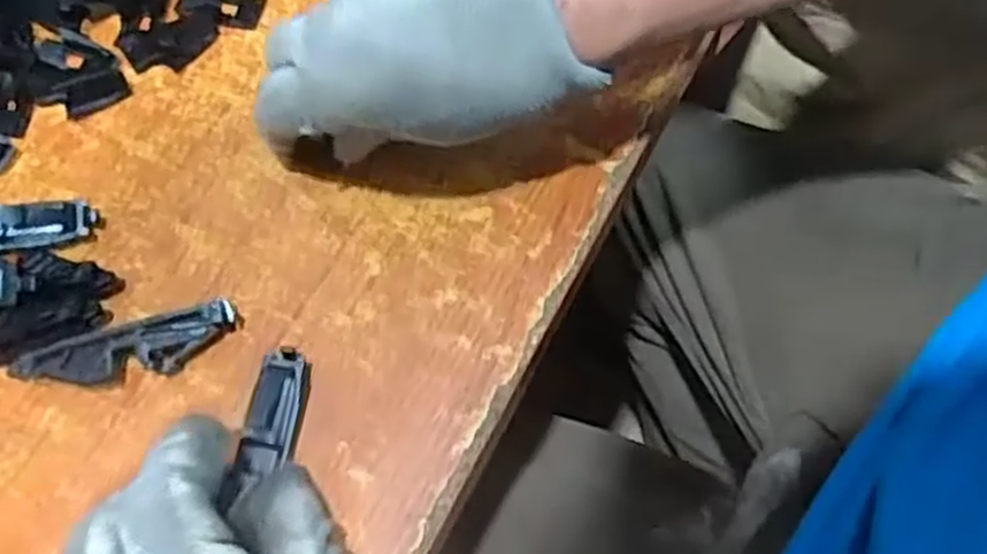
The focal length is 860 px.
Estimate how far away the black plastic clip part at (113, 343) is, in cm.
32.6
